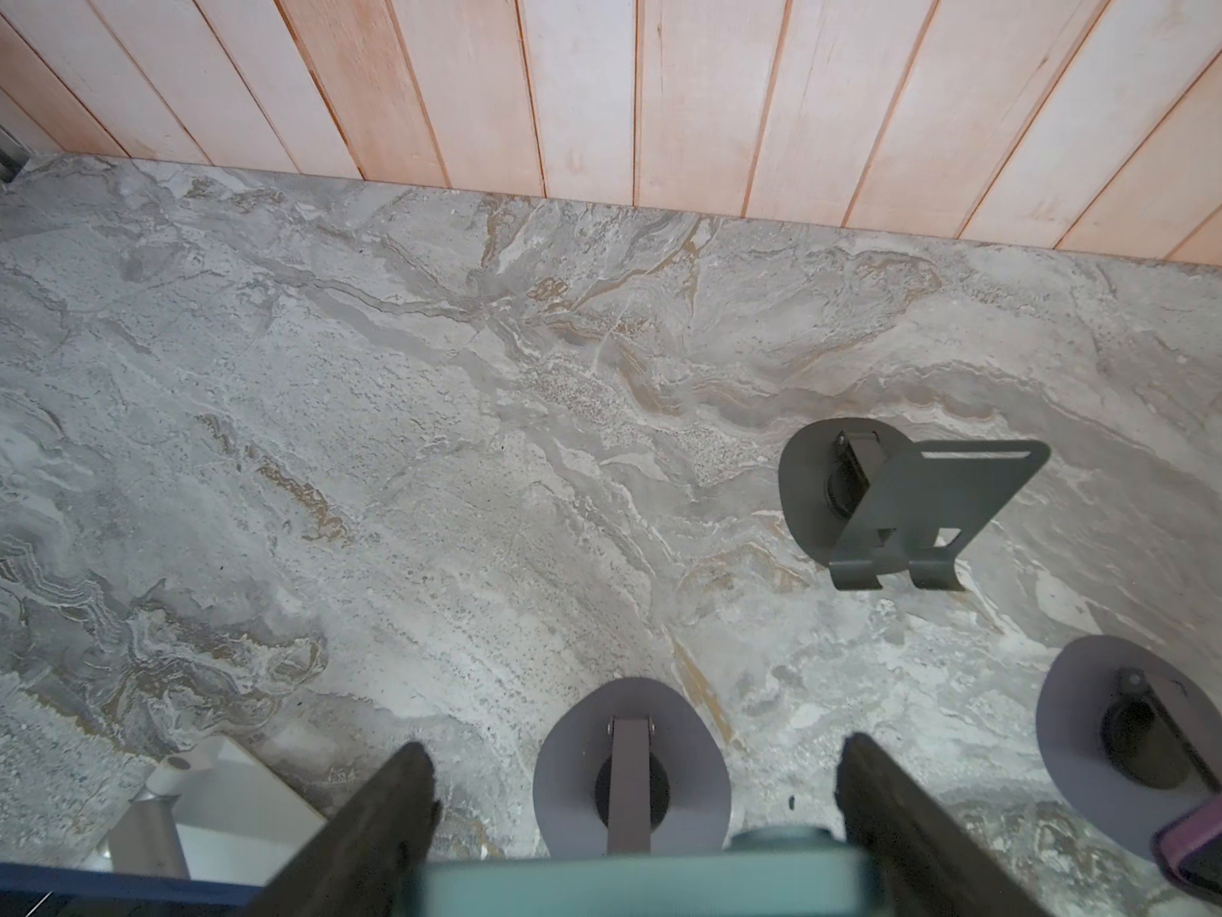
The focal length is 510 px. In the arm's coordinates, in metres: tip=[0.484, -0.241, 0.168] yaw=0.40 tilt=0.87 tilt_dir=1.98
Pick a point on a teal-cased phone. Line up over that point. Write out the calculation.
Teal-cased phone: pixel (645, 881)
Where the gripper would land: (629, 738)
Error right in the image ≈ 0.002 m
Error up in the image ≈ -0.010 m
Image right, in the arm's axes = (cos(yaw), sin(yaw)) = (cos(0.40), sin(0.40)) = (0.921, 0.389)
Image up, in the arm's axes = (-sin(yaw), cos(yaw)) = (-0.389, 0.921)
Move = error right * image right + error up * image up = 0.002 * (0.921, 0.389) + (-0.010) * (-0.389, 0.921) = (0.006, -0.008) m
New position = tip + move = (0.484, -0.241) + (0.006, -0.008) = (0.490, -0.249) m
Distance to move = sqrt(0.006^2 + (-0.008)^2) = 0.010 m
Lined up before the move (within 0.02 m)? 0.010 < 0.02, so yes
